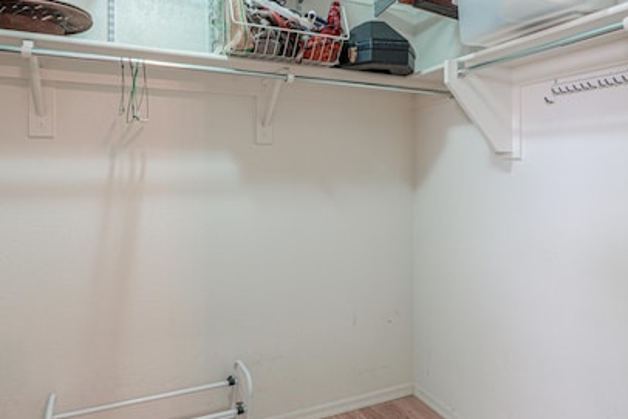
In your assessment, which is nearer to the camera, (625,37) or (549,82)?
(625,37)

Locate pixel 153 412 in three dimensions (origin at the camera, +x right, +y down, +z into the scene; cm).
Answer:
(-70, 88, 183)

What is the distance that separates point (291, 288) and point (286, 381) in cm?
46

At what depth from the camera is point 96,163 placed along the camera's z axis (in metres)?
1.62

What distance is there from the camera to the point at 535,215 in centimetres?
168

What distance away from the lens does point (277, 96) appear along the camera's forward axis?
1.85m

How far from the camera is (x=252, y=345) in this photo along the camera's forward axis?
78.8 inches

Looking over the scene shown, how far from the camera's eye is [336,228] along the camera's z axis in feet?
6.99

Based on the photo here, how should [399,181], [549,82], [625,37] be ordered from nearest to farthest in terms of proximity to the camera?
[625,37], [549,82], [399,181]

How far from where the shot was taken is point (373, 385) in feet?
7.58

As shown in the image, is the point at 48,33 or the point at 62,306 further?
the point at 62,306

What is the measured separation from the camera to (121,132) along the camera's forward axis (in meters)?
1.65

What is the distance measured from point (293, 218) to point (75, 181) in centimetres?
97

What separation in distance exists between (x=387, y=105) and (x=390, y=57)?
0.52 m

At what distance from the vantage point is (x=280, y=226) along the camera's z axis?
6.56 ft

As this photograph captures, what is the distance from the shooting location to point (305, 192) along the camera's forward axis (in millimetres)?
2039

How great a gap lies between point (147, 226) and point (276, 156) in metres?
0.66

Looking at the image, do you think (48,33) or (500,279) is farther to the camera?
(500,279)

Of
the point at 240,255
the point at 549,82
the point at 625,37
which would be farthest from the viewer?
the point at 240,255

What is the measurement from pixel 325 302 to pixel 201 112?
1.13m

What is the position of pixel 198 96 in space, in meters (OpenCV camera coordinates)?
(-0.52, -0.51, 1.76)

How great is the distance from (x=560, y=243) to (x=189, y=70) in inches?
64.5

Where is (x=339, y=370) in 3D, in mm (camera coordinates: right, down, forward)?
(127, 831, 2216)
